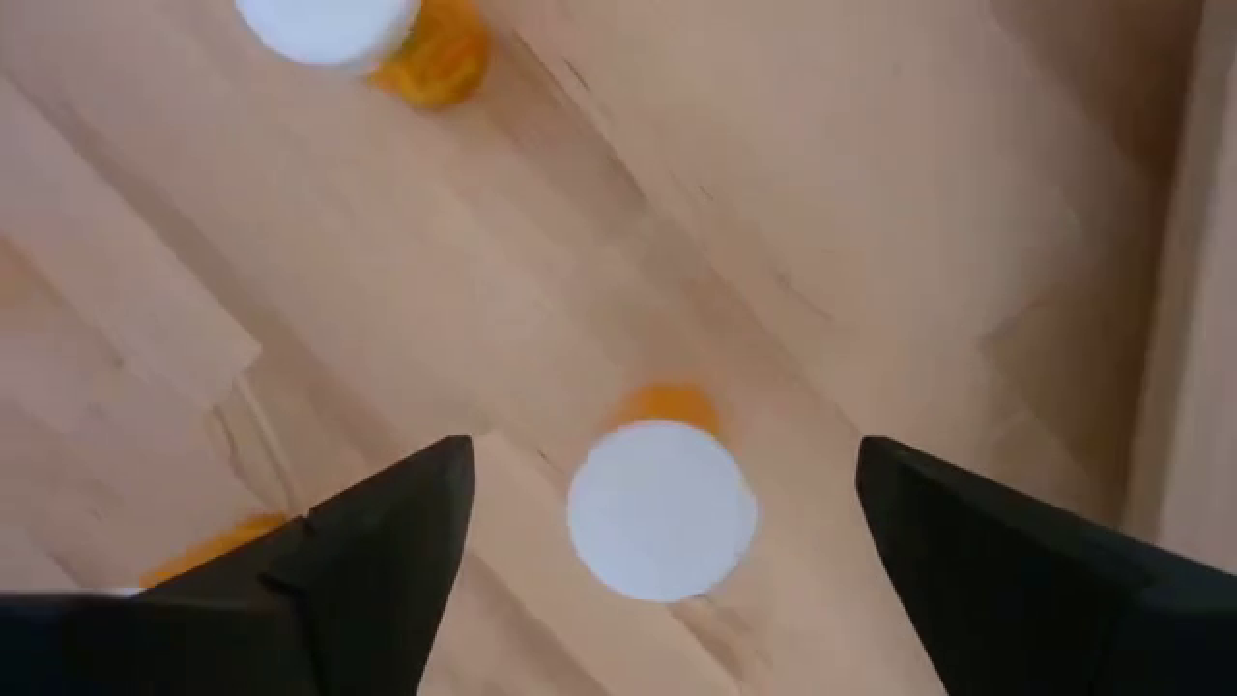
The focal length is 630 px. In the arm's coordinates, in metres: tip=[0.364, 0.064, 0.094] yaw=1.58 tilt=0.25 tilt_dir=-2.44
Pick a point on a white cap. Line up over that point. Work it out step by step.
White cap: at (663, 513)
Where the gripper would land: (693, 356)
Offset right in the picture ≈ -0.004 m
Offset up in the picture ≈ -0.027 m
Picture right, in the arm's axes = (cos(yaw), sin(yaw)) = (cos(1.58), sin(1.58)) = (-0.009, 1.000)
Picture up, in the arm's axes = (-sin(yaw), cos(yaw)) = (-1.000, -0.009)
Move = offset right × picture right + offset up × picture up = -0.004 × (-0.009, 1.000) + (-0.027) × (-1.000, -0.009) = (0.027, -0.004) m
Goal = tip + move = (0.364, 0.064) + (0.027, -0.004) = (0.391, 0.060) m
Distance to move = √(0.027² + (-0.004)²) = 0.027 m
Already lined up (within 0.02 m)? 0.027 ≥ 0.02, so no
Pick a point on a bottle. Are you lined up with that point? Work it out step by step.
Bottle: at (393, 29)
Where the gripper would land: (693, 356)
Offset right in the picture ≈ -0.067 m
Offset up in the picture ≈ 0.086 m
Picture right, in the arm's axes = (cos(yaw), sin(yaw)) = (cos(1.58), sin(1.58)) = (-0.009, 1.000)
Picture up, in the arm's axes = (-sin(yaw), cos(yaw)) = (-1.000, -0.009)
Move = offset right × picture right + offset up × picture up = -0.067 × (-0.009, 1.000) + 0.086 × (-1.000, -0.009) = (-0.085, -0.068) m
Goal = tip + move = (0.364, 0.064) + (-0.085, -0.068) = (0.279, -0.004) m
Distance to move = √((-0.085)² + (-0.068)²) = 0.109 m
Lined up (within 0.02 m)? 0.109 ≥ 0.02, so no
